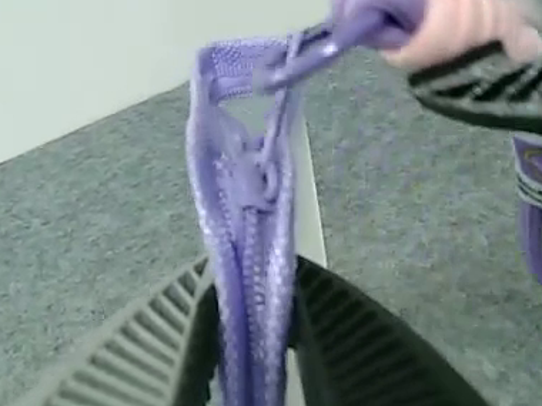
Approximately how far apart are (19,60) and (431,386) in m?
0.503

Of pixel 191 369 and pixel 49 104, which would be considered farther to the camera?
pixel 49 104

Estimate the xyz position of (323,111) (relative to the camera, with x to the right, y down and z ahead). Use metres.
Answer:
(0.044, -0.076, 0.533)

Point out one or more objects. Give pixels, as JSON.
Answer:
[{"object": "purple zipper band", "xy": [244, 230]}]

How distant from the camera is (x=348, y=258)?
40.3 centimetres

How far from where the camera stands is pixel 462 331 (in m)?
0.349

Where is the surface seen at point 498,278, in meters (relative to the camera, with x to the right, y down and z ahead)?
(0.131, 0.043, 0.373)

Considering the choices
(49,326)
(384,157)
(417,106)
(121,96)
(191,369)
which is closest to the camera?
(191,369)

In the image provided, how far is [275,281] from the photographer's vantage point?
0.119 metres

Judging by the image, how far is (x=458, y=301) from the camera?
0.365m

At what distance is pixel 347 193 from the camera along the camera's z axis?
45.0cm

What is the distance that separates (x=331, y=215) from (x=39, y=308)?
19.6 cm

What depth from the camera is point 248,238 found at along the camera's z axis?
0.383 feet

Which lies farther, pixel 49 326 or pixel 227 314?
pixel 49 326

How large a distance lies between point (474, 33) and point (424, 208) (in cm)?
33.8

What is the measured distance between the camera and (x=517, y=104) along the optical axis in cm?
9.6

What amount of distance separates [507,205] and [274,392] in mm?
342

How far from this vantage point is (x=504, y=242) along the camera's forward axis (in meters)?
0.392
